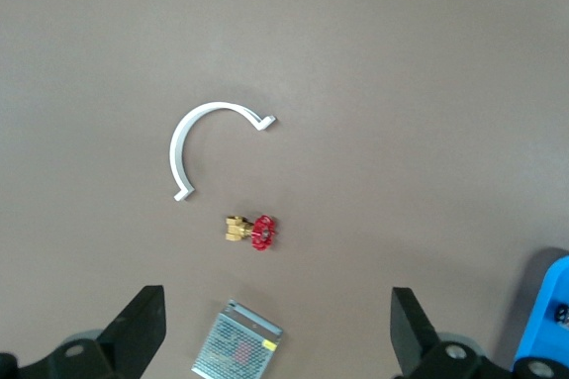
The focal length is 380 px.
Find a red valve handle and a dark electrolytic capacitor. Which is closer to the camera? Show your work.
Red valve handle: pixel (262, 234), depth ≈ 55.5 cm
Dark electrolytic capacitor: pixel (568, 317), depth ≈ 50.0 cm
Compare the depths: 50.0 < 55.5
Closer to the camera: dark electrolytic capacitor
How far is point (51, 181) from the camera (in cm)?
66.4
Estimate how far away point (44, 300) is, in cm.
68.1
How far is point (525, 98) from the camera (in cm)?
51.7
